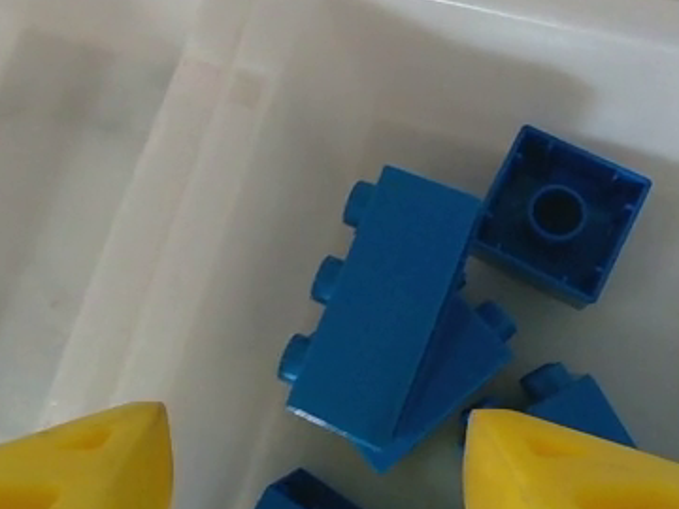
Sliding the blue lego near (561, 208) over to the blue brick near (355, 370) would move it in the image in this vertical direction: down.
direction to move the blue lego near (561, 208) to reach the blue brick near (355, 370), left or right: left
